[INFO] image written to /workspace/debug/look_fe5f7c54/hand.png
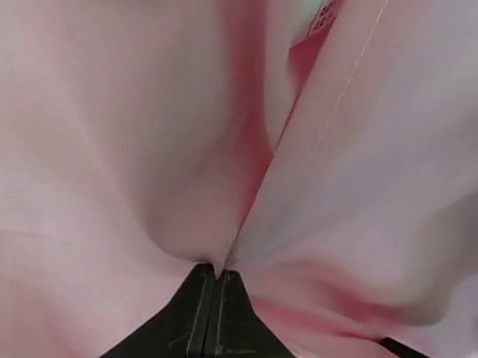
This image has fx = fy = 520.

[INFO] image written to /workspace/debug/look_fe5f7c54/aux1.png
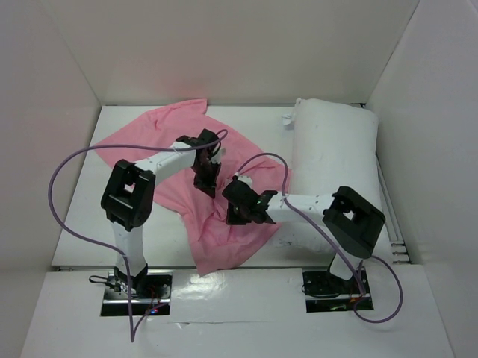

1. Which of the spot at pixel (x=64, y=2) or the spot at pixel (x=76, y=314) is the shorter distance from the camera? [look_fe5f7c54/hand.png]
spot at pixel (x=64, y=2)
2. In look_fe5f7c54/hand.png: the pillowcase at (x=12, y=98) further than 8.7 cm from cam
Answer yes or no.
Yes.
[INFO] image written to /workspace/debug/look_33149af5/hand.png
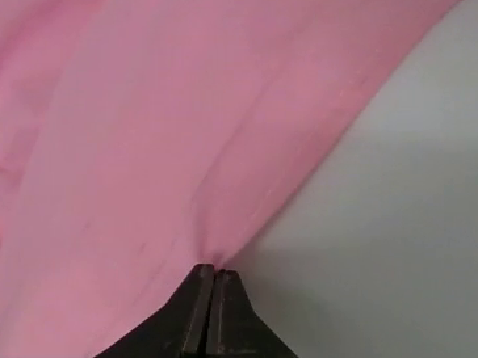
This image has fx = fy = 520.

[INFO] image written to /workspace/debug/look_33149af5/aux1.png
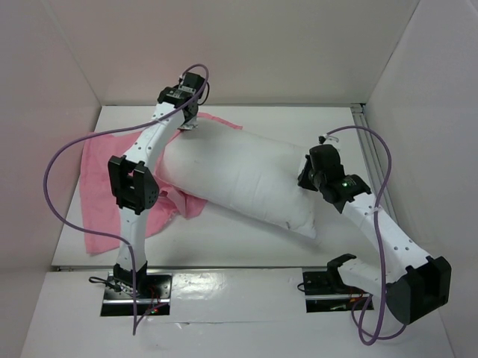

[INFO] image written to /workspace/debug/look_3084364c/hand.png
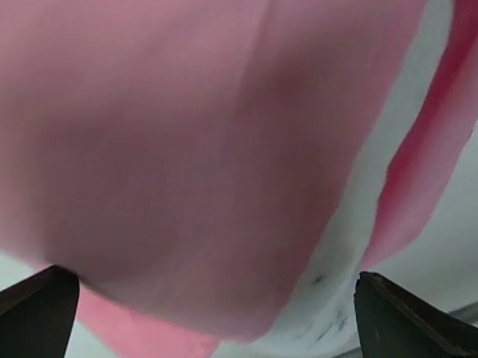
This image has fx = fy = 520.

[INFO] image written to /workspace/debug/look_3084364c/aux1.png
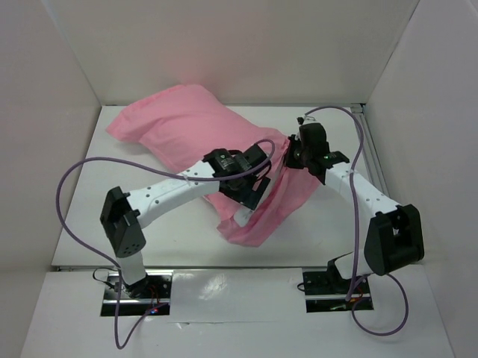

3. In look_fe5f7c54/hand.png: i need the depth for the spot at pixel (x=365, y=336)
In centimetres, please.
21.2
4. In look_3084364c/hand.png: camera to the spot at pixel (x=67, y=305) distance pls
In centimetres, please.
14.0
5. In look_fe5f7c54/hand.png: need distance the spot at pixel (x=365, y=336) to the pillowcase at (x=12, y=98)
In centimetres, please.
16.2
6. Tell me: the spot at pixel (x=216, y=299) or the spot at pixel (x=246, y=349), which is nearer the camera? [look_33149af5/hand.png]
spot at pixel (x=246, y=349)
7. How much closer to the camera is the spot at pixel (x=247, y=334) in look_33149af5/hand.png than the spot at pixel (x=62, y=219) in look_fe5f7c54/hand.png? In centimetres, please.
6.6
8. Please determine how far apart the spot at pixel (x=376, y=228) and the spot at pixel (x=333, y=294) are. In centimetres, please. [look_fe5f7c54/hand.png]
3.1
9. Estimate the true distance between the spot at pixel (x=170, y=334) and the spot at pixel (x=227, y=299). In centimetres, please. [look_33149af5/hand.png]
2.4
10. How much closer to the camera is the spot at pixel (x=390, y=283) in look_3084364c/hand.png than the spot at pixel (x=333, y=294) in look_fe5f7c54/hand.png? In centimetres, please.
6.8
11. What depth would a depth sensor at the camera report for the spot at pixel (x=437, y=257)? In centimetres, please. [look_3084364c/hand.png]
30.7
